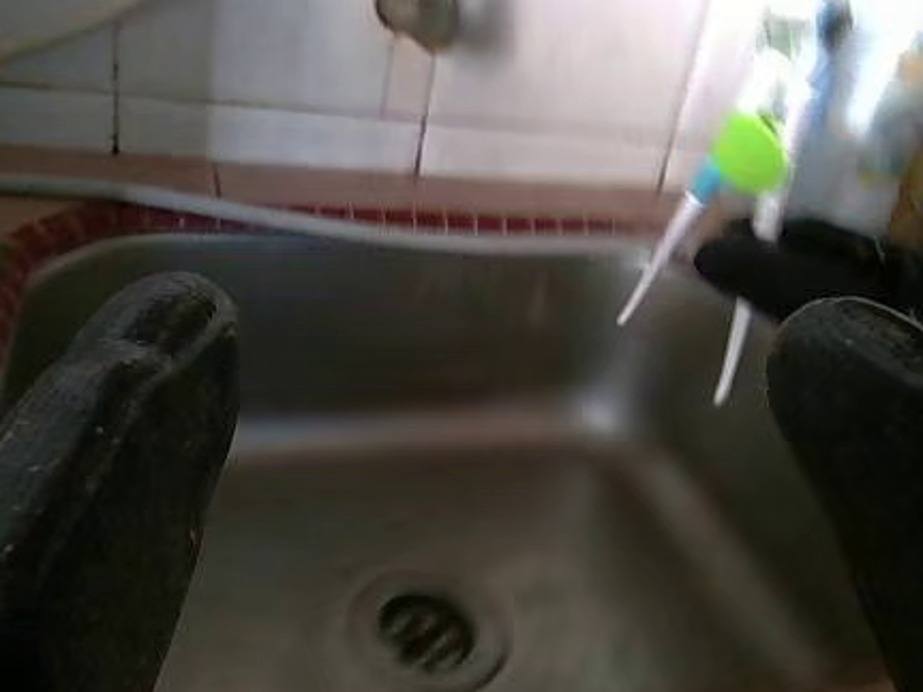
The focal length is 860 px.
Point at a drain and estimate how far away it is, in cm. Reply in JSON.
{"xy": [433, 643], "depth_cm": 43.8}
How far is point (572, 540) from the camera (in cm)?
51.8
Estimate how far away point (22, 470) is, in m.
0.062
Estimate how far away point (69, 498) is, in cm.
6.0
